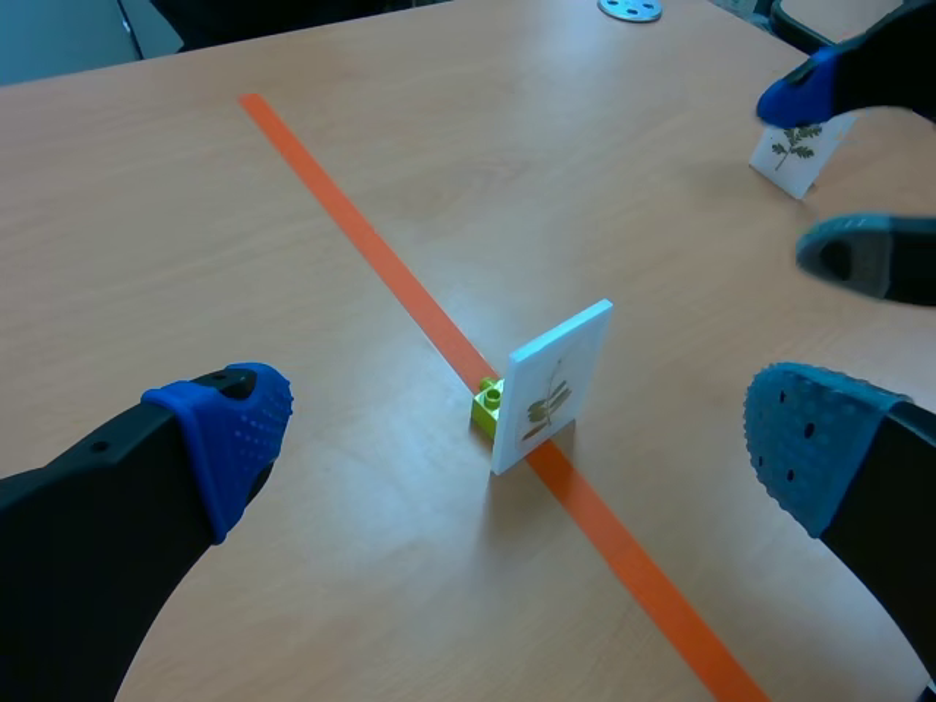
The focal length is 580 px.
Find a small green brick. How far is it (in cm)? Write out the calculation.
Position in the image: (487, 405)
Endpoints: (481, 430), (490, 379)
Apparent size = sqrt((490 - 481)^2 + (430 - 379)^2) = 52 px
True size: about 2.8 cm
Distance from the camera = focal length * true size / apparent size = 580 * 2.8 / 52 = 31.2 cm
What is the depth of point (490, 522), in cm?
28.2
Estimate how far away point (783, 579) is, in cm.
27.8
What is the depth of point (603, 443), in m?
0.312
